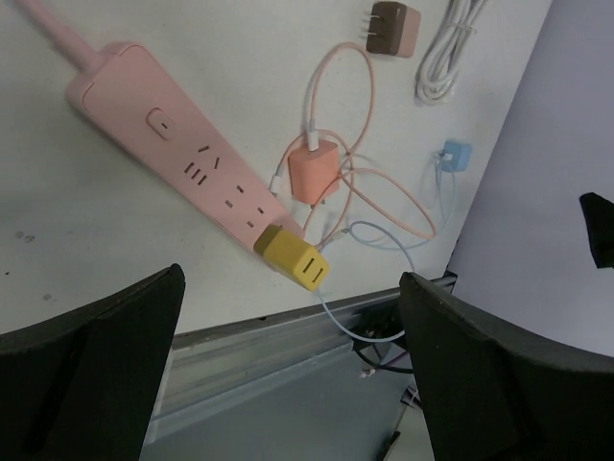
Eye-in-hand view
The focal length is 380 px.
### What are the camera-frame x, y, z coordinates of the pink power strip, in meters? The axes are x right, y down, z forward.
(-0.089, -0.069, 0.181)

